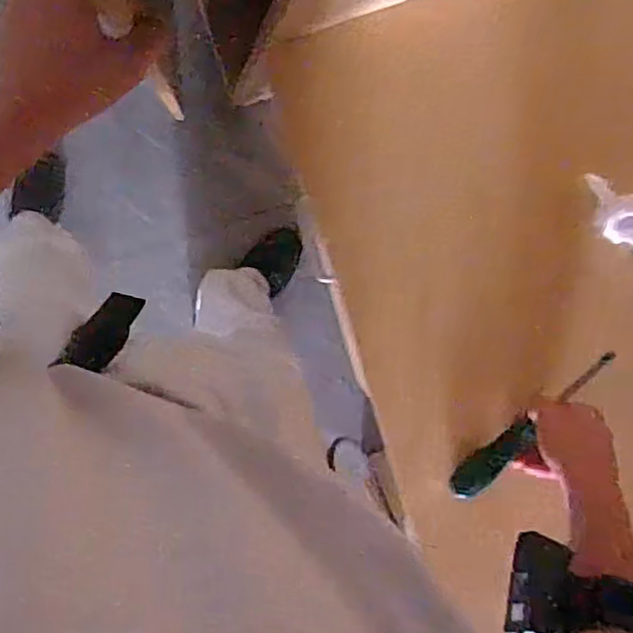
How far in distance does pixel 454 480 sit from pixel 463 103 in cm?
37.8

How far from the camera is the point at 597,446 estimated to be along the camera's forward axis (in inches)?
24.41

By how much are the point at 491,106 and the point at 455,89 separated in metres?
0.042

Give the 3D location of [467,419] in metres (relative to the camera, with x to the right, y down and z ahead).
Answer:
(0.141, 0.097, 0.693)

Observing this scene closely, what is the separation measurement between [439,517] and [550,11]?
1.636 feet

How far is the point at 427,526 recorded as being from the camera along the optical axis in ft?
2.268

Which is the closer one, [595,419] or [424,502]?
[595,419]

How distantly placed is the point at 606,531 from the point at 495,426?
0.444 ft

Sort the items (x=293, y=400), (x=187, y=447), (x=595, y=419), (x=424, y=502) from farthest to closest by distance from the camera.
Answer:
1. (x=424, y=502)
2. (x=595, y=419)
3. (x=293, y=400)
4. (x=187, y=447)

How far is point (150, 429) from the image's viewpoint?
0.361 m

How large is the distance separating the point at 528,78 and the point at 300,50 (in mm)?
233

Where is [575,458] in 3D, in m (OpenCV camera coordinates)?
(0.212, 0.116, 0.617)

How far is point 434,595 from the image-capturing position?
305 millimetres

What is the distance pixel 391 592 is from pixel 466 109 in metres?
0.534

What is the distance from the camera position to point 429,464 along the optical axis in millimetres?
707

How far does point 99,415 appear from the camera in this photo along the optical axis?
13.87 inches

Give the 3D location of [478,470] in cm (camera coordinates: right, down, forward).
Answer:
(14.8, 14.2, 68.0)

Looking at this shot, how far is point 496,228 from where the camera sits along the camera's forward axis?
2.287 feet

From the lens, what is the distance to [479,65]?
698 millimetres

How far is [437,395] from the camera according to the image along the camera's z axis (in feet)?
2.337

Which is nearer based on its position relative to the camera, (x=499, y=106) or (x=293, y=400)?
(x=293, y=400)

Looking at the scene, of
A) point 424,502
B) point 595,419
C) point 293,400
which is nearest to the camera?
point 293,400

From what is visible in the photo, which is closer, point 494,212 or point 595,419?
point 595,419
